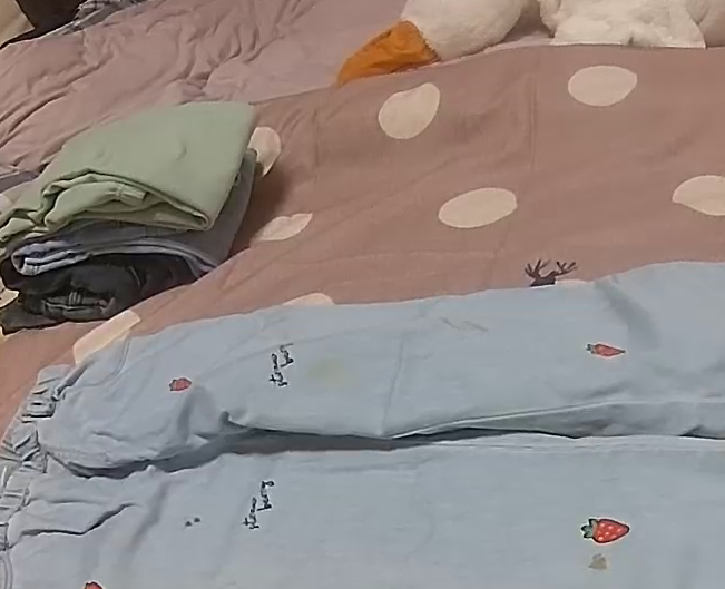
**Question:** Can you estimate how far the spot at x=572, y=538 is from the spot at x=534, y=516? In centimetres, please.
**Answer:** ~2.1 centimetres

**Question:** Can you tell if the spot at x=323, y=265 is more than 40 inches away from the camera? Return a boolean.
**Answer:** false

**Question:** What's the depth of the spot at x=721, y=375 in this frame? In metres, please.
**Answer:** ~0.310 metres

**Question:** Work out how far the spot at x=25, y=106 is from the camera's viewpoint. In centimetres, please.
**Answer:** ~92.7 centimetres

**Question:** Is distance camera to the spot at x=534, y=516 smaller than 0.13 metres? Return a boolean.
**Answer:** false

